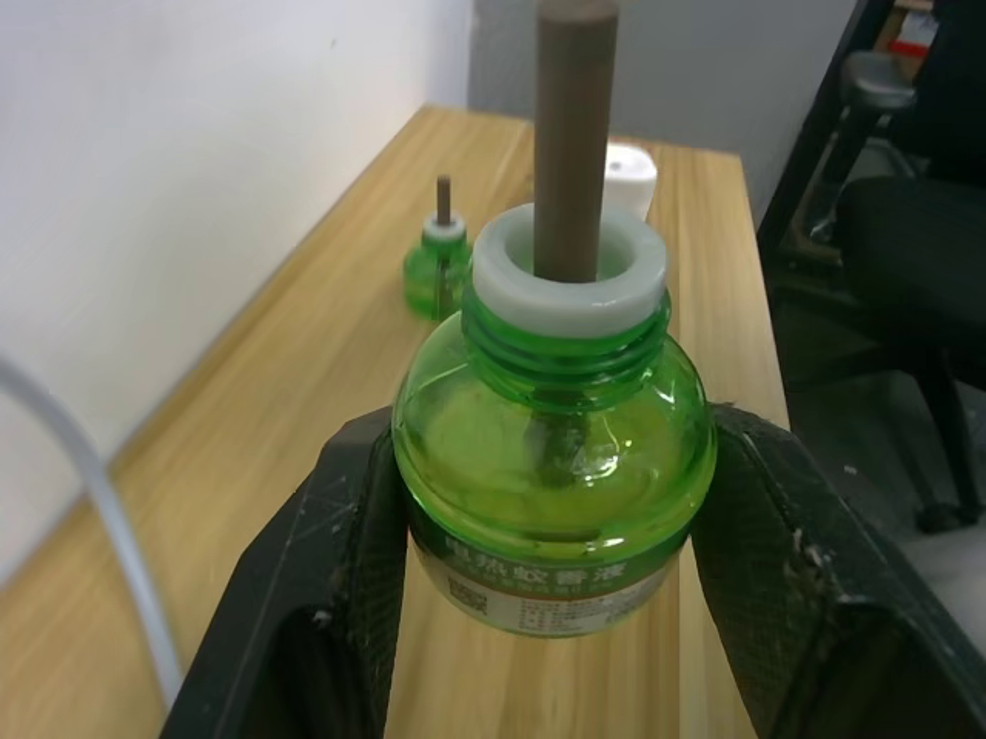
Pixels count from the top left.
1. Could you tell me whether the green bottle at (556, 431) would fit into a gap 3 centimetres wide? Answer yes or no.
No.
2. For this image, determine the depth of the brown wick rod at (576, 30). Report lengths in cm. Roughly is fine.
5
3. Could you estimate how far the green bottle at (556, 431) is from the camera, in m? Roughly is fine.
0.07
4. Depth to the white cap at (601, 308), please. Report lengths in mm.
61
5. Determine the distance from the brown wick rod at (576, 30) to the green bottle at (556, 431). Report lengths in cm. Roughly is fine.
4
